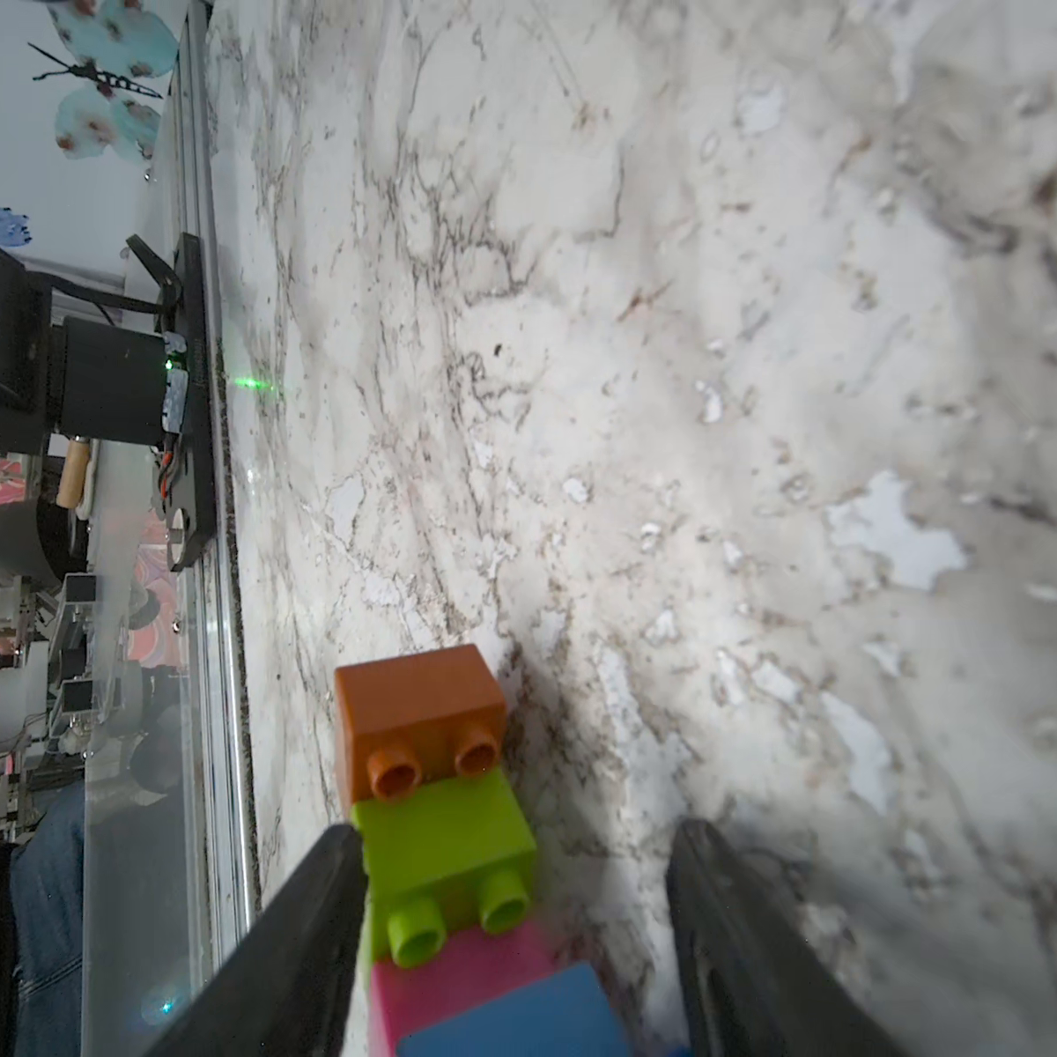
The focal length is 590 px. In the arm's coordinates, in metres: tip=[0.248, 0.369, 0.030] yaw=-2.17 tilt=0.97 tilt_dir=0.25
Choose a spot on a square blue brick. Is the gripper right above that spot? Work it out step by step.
Square blue brick: at (553, 1018)
Where the gripper would land: (609, 823)
Gap right in the picture: about 0.009 m (measured parallel to the ground, though from here the point appears left of the landing spot)
Gap up in the picture: about -0.018 m
Picture right, in the arm's axes = (cos(yaw), sin(yaw)) = (cos(-2.17), sin(-2.17)) = (-0.564, -0.826)
Picture up, in the arm's axes = (-sin(yaw), cos(yaw)) = (0.826, -0.564)
Move = gap right * picture right + gap up * picture up = 0.009 * (-0.564, -0.826) + (-0.018) * (0.826, -0.564) = (-0.020, 0.003) m
New position = tip + move = (0.248, 0.369) + (-0.020, 0.003) = (0.228, 0.372) m
Distance to move = sqrt((-0.020)^2 + 0.003^2) = 0.02022 m
Lined up (within 0.02 m)? 0.02022 >= 0.02, so no
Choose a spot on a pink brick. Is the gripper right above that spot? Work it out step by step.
Pink brick: at (483, 966)
Where the gripper would land: (609, 823)
Gap right in the picture: about -0.008 m
Gap up in the picture: about -0.019 m
Picture right, in the arm's axes = (cos(yaw), sin(yaw)) = (cos(-2.17), sin(-2.17)) = (-0.564, -0.826)
Picture up, in the arm's axes = (-sin(yaw), cos(yaw)) = (0.826, -0.564)
Move = gap right * picture right + gap up * picture up = -0.008 * (-0.564, -0.826) + (-0.019) * (0.826, -0.564) = (-0.011, 0.017) m
New position = tip + move = (0.248, 0.369) + (-0.011, 0.017) = (0.237, 0.386) m
Distance to move = sqrt((-0.011)^2 + 0.017^2) = 0.02025 m
Lined up (within 0.02 m)? 0.02025 >= 0.02, so no
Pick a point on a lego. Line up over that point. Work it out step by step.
Lego: at (424, 713)
Where the gripper would land: (609, 823)
Gap right in the picture: about -0.022 m
Gap up in the picture: about 0.019 m
Picture right, in the arm's axes = (cos(yaw), sin(yaw)) = (cos(-2.17), sin(-2.17)) = (-0.564, -0.826)
Picture up, in the arm's axes = (-sin(yaw), cos(yaw)) = (0.826, -0.564)
Move = gap right * picture right + gap up * picture up = -0.022 * (-0.564, -0.826) + 0.019 * (0.826, -0.564) = (0.028, 0.007) m
New position = tip + move = (0.248, 0.369) + (0.028, 0.007) = (0.276, 0.376) m
Distance to move = sqrt(0.028^2 + 0.007^2) = 0.029 m
Already lined up (within 0.02 m)? 0.029 >= 0.02, so no
